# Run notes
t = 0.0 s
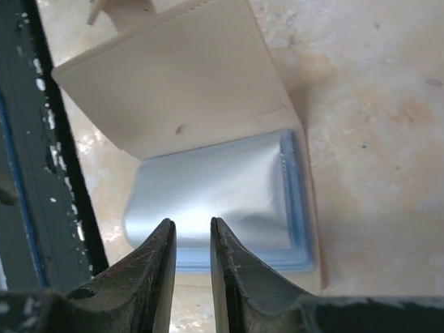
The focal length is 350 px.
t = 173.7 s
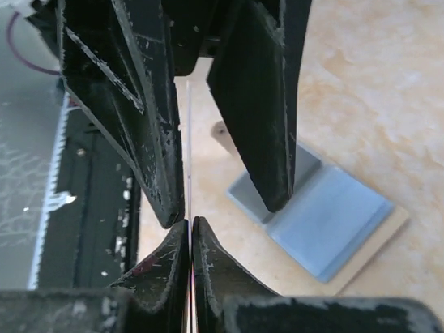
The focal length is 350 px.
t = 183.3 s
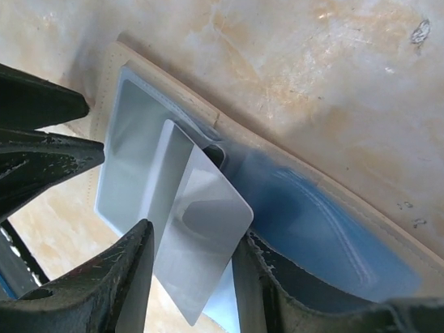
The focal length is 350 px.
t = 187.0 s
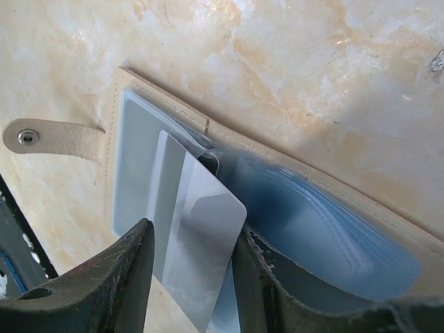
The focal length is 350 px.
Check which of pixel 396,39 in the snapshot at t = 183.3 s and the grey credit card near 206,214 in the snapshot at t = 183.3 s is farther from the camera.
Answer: The grey credit card near 206,214 in the snapshot at t = 183.3 s.
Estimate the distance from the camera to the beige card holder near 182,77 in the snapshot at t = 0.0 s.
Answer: It's 16.1 centimeters away.
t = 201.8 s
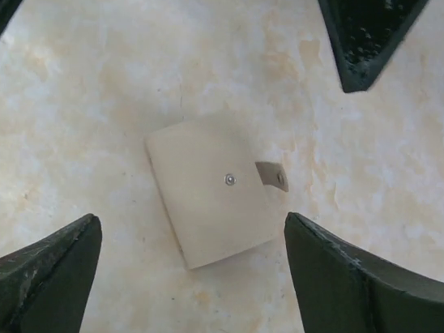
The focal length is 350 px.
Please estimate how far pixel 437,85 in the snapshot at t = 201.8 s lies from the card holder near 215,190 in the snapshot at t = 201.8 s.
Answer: They're about 33.5 centimeters apart.
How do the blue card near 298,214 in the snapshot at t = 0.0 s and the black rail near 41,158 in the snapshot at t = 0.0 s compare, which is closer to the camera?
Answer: It's the blue card.
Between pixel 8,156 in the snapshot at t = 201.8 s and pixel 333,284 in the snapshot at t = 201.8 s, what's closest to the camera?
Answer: Pixel 333,284 in the snapshot at t = 201.8 s is closer to the camera.
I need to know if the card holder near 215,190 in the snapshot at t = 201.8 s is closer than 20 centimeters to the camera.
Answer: no
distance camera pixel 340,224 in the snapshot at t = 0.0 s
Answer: That's 16.7 centimeters.
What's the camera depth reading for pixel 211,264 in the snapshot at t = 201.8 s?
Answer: About 27.0 centimeters from the camera.
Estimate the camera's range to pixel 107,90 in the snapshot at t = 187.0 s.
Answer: It's about 17.6 centimeters away.
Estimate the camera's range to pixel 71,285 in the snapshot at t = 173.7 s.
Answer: It's 38.3 centimeters away.
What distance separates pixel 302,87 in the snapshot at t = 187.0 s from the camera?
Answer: Maybe 12.0 centimeters.
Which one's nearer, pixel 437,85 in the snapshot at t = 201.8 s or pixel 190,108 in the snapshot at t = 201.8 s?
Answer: Pixel 190,108 in the snapshot at t = 201.8 s is in front.
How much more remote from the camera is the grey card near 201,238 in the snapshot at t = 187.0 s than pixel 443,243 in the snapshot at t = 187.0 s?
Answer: Estimated 3.7 centimeters.
